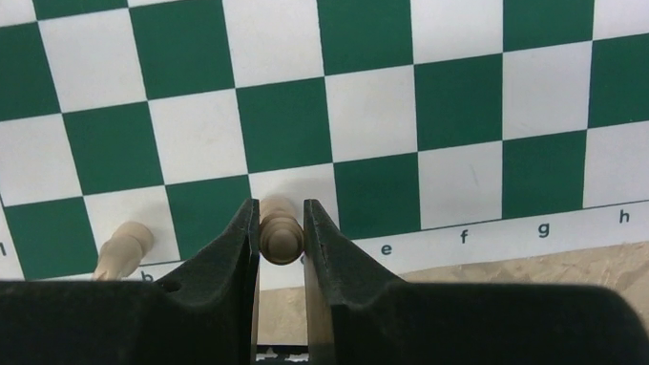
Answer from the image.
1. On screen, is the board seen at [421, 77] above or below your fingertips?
above
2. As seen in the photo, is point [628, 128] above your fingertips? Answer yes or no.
yes
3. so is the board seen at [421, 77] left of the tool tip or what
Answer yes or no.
no
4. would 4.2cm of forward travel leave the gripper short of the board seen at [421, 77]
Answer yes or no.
yes
